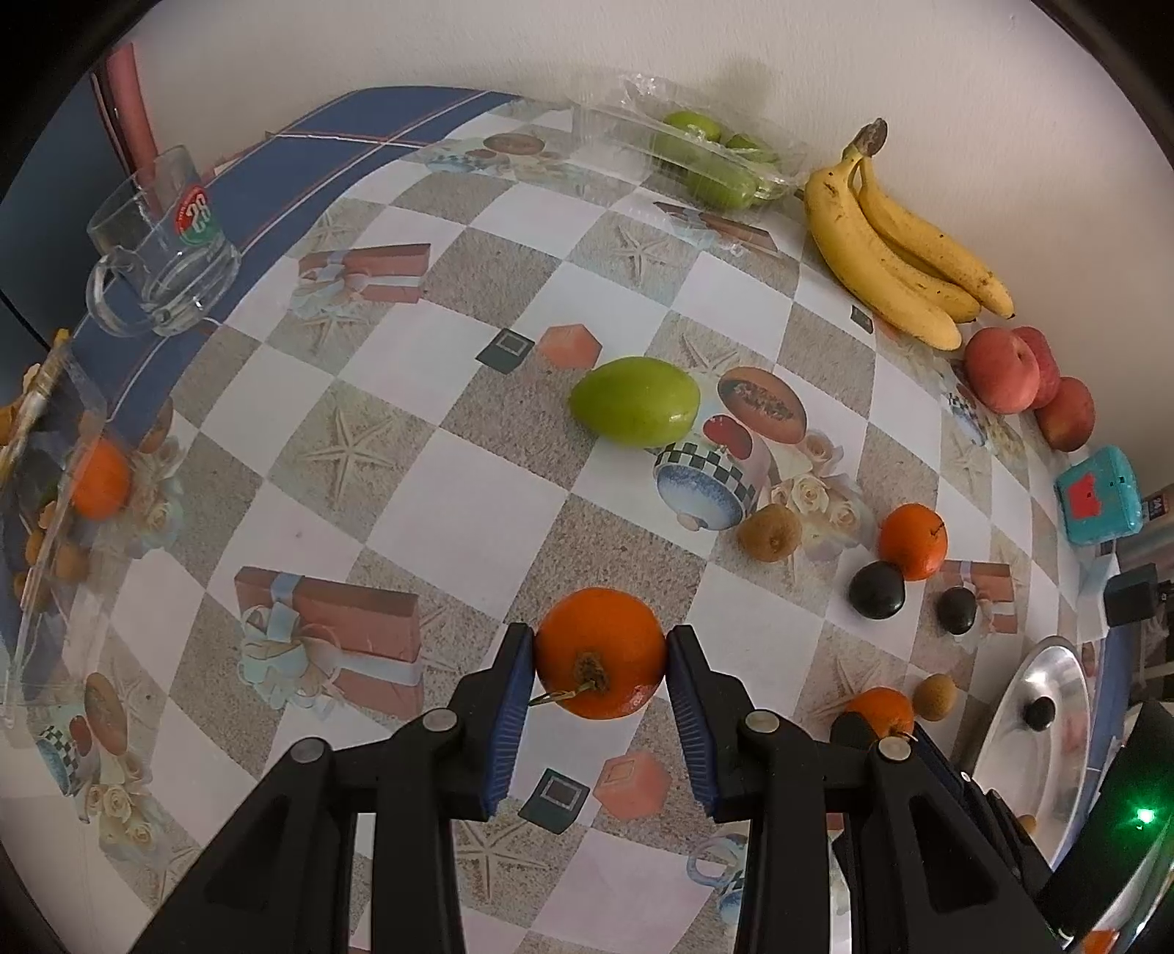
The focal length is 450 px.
In a Cartesian frame with y pointing up over the image, would subtracting the y of the green fruit at 642,402 from the y of the orange at 601,637 give a negative or positive number?
A: negative
B: positive
A
Plotting raw top-origin pixel (x, y) centers on a standard y-up chart, which point sits nearer the chart's bottom, the green fruit at 642,402 or the orange at 601,637?
A: the orange
B: the green fruit
B
Which image direction, right or left, takes a centred tool away from the small brown fruit at 768,534?
A: left
B: right
A
Is the left half of the image free of the small brown fruit at 768,534?
A: yes
B: no
A
